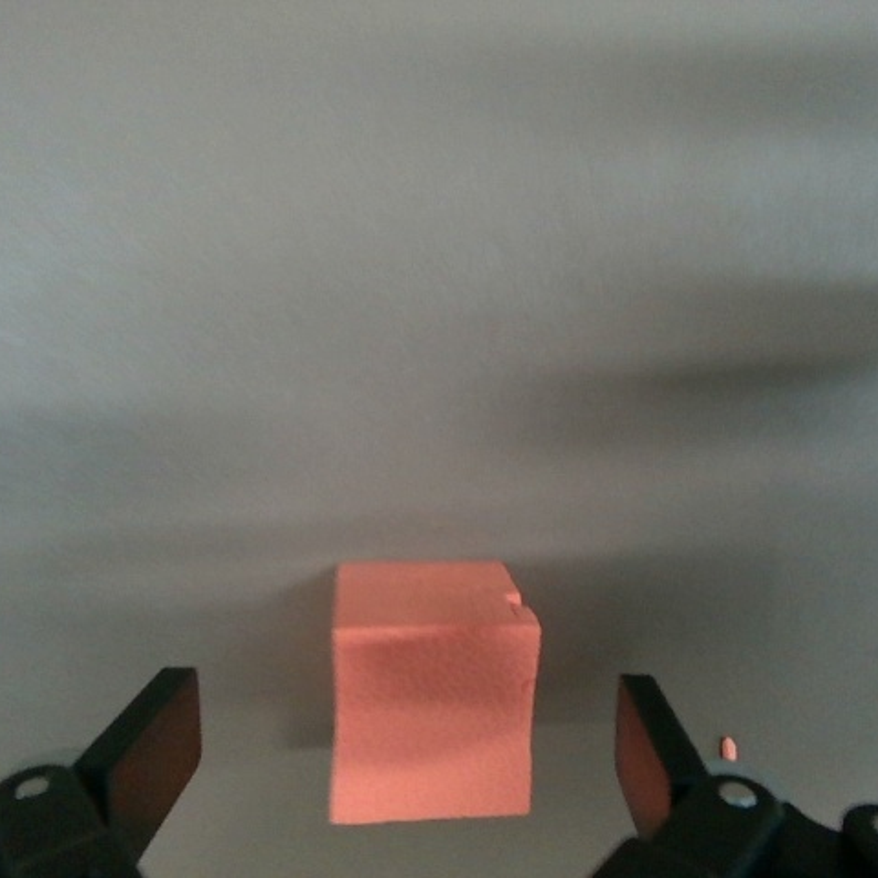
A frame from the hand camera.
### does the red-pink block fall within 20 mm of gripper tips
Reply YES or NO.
NO

